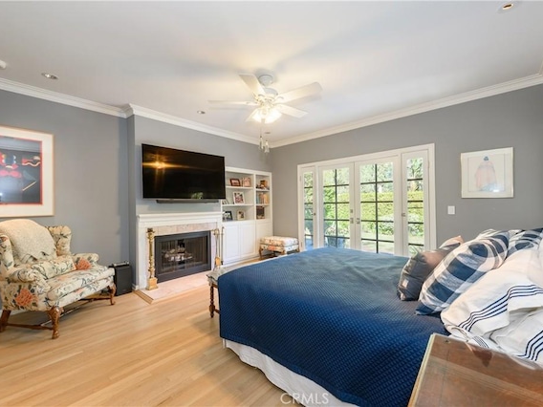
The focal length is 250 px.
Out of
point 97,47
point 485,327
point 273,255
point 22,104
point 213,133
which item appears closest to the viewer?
point 485,327

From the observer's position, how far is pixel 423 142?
3.72 m

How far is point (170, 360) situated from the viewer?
6.51 feet

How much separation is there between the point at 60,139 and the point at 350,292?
382 centimetres

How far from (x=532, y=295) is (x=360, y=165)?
3.59 meters

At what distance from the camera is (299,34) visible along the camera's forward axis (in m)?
2.07

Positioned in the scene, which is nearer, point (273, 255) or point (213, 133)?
point (213, 133)

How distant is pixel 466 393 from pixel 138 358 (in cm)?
222

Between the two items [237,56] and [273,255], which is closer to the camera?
[237,56]

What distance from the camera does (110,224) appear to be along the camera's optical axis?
11.6ft

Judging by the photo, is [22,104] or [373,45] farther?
[22,104]

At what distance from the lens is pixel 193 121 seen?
416 cm

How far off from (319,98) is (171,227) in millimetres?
2889

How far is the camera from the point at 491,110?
10.5 ft

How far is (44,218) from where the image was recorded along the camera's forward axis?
9.90 ft

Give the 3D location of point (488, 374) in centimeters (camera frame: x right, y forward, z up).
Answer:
(63, 74, -50)

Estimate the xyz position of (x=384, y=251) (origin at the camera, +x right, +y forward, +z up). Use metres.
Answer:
(1.83, 4.10, -0.78)

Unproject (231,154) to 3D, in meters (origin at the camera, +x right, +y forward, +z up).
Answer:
(-0.79, 4.91, 0.97)

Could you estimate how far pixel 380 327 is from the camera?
124cm

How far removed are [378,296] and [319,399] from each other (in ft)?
2.24

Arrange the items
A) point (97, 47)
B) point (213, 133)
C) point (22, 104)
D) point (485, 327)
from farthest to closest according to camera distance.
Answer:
1. point (213, 133)
2. point (22, 104)
3. point (97, 47)
4. point (485, 327)

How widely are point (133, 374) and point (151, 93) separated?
2.98 metres

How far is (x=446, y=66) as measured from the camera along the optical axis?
264 centimetres
